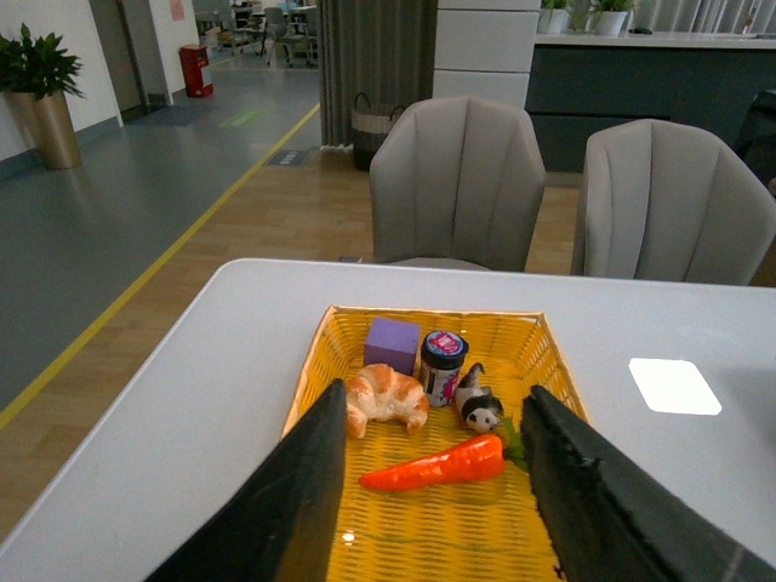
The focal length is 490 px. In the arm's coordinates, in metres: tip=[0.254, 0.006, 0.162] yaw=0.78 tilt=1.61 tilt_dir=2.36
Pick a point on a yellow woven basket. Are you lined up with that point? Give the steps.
Yellow woven basket: pixel (317, 364)
Going straight down, the gripper lands: below the image
Gap right in the image: about -0.080 m
Gap up in the image: about 0.359 m
Image right, in the arm's axes = (cos(yaw), sin(yaw)) = (cos(0.78), sin(0.78)) = (0.711, 0.703)
Image up, in the arm's axes = (-sin(yaw), cos(yaw)) = (-0.703, 0.711)
Move = gap right * image right + gap up * image up = -0.080 * (0.711, 0.703) + 0.359 * (-0.703, 0.711) = (-0.309, 0.199) m
New position = tip + move = (0.254, 0.006) + (-0.309, 0.199) = (-0.055, 0.205) m
Length of the move = sqrt((-0.309)^2 + 0.199^2) = 0.368 m
Lined up (within 0.02 m)? 0.368 >= 0.02, so no
